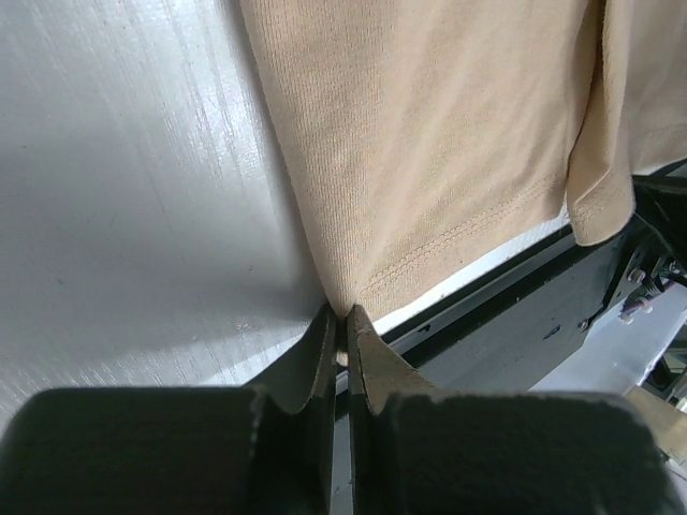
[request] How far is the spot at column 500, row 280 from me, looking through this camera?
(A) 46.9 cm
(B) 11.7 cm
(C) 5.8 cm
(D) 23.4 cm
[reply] D
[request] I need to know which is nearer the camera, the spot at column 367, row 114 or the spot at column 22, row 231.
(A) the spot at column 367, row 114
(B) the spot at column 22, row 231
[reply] B
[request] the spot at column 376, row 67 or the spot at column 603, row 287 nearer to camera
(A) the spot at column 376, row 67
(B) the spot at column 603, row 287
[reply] A
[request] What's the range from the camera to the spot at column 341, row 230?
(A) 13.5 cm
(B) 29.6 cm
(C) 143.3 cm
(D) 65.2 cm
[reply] A
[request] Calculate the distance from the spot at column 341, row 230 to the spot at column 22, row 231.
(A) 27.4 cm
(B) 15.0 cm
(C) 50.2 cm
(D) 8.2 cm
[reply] D
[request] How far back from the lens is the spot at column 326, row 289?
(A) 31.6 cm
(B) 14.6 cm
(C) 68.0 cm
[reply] B
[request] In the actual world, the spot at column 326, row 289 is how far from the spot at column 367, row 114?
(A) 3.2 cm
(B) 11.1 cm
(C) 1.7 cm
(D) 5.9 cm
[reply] D
